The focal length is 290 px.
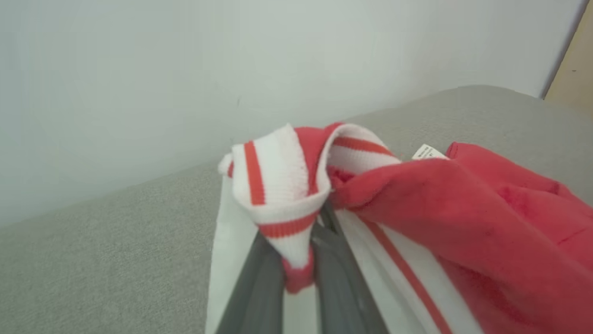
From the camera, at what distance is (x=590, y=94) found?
95.0 cm

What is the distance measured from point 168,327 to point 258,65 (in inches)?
16.58

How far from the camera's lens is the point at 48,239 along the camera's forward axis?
233 mm

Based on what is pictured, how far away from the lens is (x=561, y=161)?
0.356 meters

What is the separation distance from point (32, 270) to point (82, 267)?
41 mm

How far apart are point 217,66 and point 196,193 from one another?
24.8 centimetres

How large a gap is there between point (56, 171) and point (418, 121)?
0.544 metres

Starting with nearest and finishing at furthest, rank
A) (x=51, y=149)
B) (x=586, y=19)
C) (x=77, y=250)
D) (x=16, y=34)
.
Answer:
(x=77, y=250)
(x=16, y=34)
(x=51, y=149)
(x=586, y=19)

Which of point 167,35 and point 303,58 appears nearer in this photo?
point 167,35

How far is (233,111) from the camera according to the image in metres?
0.500

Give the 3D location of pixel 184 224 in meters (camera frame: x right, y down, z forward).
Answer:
(-0.099, 0.050, 0.247)

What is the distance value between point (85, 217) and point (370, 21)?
0.569m

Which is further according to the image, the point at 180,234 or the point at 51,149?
the point at 51,149

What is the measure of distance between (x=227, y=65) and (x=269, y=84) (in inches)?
3.36

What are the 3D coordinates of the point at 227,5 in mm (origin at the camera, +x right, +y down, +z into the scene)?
(-102, -238, 425)

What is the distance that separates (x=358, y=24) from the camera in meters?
0.559

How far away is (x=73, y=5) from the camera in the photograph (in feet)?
1.089

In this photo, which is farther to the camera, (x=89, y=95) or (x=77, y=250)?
(x=89, y=95)

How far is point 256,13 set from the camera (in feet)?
1.483

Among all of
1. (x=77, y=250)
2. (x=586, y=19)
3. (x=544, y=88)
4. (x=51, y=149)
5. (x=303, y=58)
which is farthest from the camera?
(x=544, y=88)

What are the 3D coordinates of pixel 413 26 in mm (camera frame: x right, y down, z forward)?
(253, -304, 635)

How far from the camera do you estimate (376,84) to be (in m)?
0.652

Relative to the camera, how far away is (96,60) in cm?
36.7
